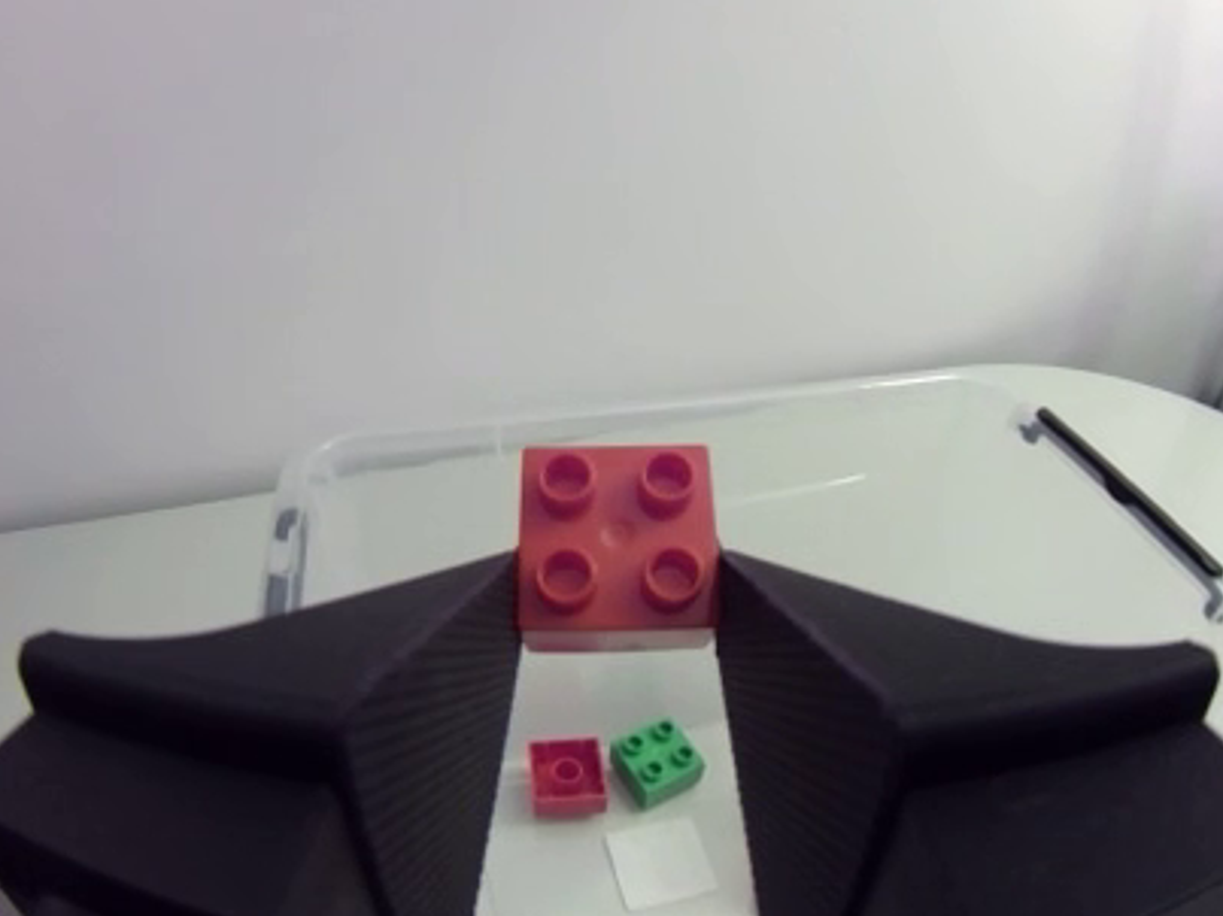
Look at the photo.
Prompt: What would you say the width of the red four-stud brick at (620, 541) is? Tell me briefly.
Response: 3.1 cm

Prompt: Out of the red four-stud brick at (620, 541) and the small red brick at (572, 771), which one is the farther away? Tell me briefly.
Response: Looks like the small red brick.

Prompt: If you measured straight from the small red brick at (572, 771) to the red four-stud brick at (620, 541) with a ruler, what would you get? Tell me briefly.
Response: About 21.9 cm, straight-line.

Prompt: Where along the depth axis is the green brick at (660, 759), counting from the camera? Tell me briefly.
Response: I'd say 27.1 cm.

